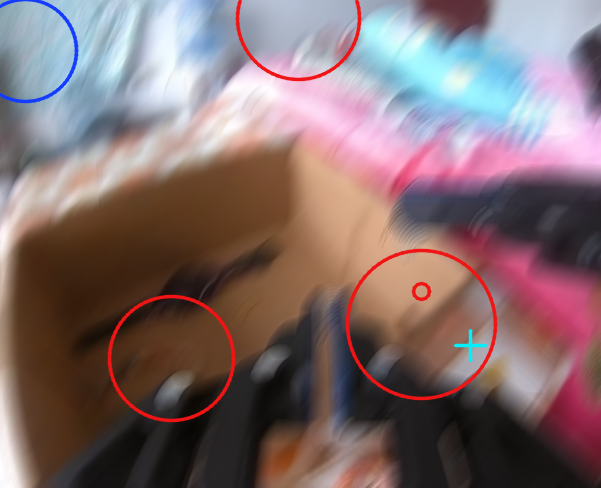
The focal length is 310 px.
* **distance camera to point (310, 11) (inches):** 71.8
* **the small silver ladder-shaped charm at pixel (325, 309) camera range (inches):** 4.5
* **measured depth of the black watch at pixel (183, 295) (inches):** 10.8
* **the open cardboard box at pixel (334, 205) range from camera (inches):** 11.3
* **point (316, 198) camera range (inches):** 12.2
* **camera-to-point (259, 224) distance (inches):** 13.6
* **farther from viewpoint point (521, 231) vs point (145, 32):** point (145, 32)
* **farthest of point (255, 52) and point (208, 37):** point (255, 52)
